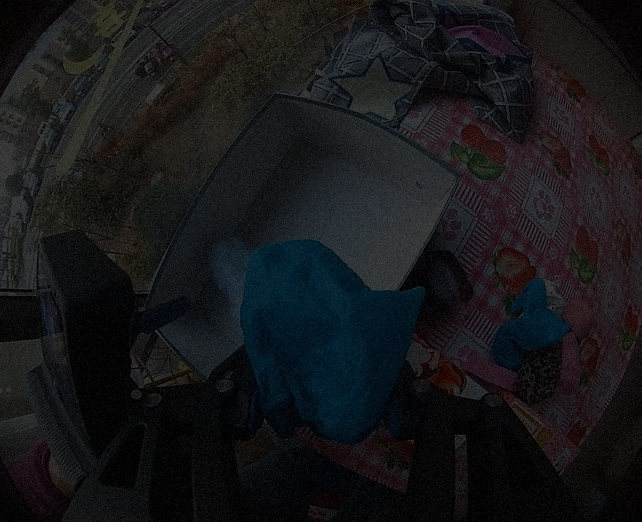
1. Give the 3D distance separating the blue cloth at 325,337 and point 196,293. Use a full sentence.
The segment joining the blue cloth at 325,337 and point 196,293 has a length of 27.1 cm.
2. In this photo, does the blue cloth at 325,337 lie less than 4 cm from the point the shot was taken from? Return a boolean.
false
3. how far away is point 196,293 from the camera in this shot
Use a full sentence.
Looking through the camera, point 196,293 is about 29.4 cm away.
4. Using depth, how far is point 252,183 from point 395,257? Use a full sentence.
Point 252,183 and point 395,257 are 19.0 cm apart.
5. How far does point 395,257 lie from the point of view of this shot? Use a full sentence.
Point 395,257 has a depth from the camera of 26.9 cm.
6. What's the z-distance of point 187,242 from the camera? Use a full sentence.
The camera sees point 187,242 at a depth of 22.8 cm.
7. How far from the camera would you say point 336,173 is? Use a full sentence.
Looking through the camera, point 336,173 is about 28.3 cm away.
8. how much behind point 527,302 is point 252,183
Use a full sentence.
The front-to-back separation from point 527,302 back to point 252,183 is 8.5 cm.
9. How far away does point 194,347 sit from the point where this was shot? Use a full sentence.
In camera coordinates, point 194,347 has a depth of 23.4 cm.
